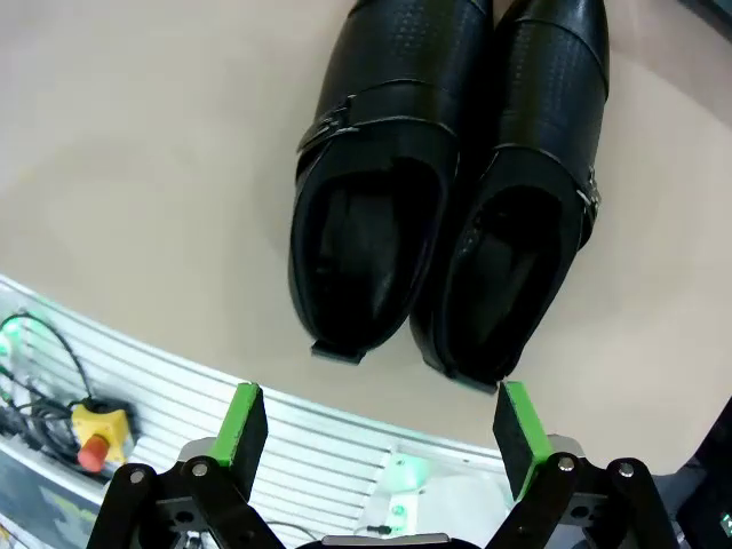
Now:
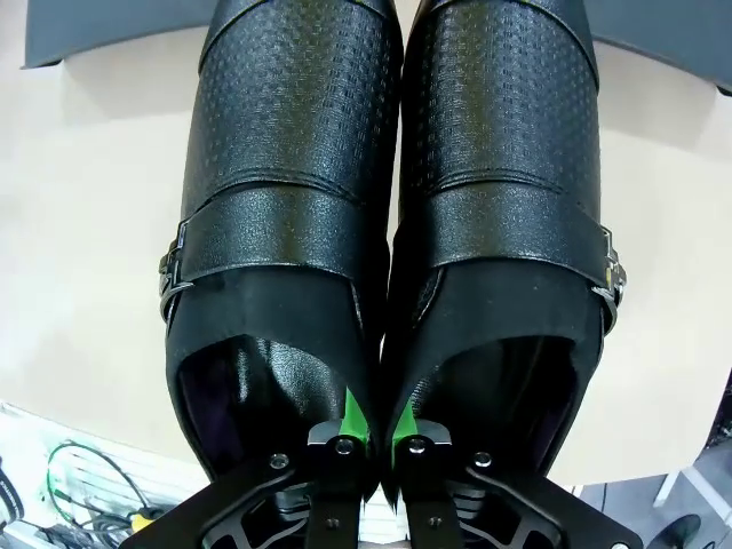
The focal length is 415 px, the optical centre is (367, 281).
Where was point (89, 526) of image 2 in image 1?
[27, 411]
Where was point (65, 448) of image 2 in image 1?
[18, 319]
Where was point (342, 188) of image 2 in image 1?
moved
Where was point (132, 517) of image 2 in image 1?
[73, 407]
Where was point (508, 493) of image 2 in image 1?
on the gripper
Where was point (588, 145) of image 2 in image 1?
on the gripper
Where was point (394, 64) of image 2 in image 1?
moved
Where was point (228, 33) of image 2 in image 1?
moved
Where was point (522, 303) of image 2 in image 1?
moved
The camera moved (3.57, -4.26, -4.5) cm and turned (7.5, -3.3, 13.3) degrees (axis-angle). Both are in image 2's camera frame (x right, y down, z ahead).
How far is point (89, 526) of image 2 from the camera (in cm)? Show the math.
Same point in image 1: (27, 411)
Lens distortion: too large to triangulate
Estimated depth ≈ 52.4 cm
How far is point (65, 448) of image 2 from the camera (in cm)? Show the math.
Same point in image 1: (18, 319)
Lens distortion: too large to triangulate
Estimated depth ≈ 53.1 cm
